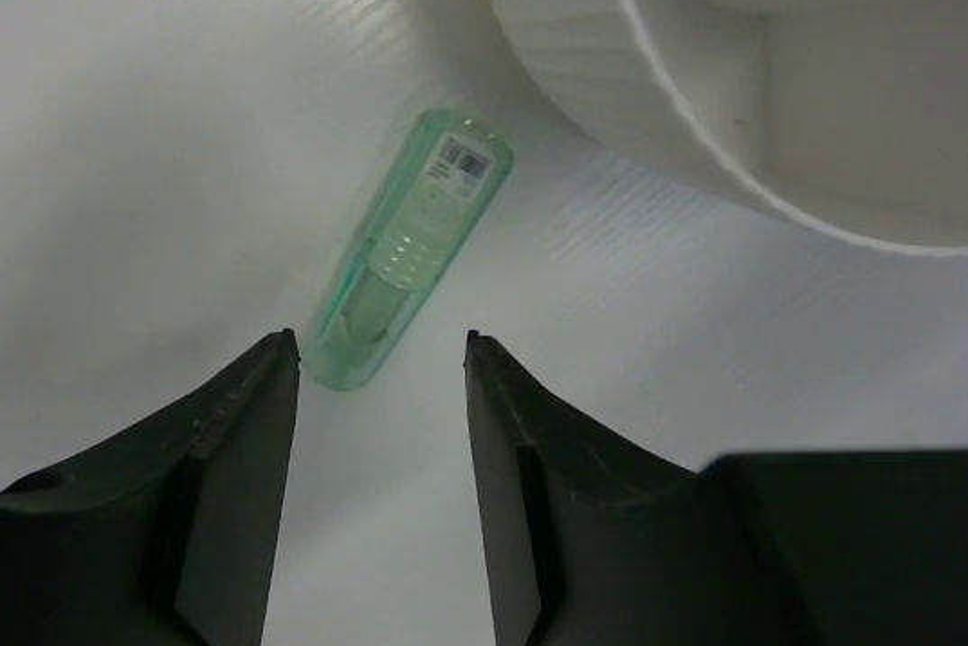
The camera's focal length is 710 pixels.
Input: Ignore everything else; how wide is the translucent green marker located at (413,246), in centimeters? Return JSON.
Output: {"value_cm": 2.6}
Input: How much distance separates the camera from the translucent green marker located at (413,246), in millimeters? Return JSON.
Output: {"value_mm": 192}
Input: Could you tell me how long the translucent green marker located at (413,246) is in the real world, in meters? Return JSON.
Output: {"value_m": 0.085}
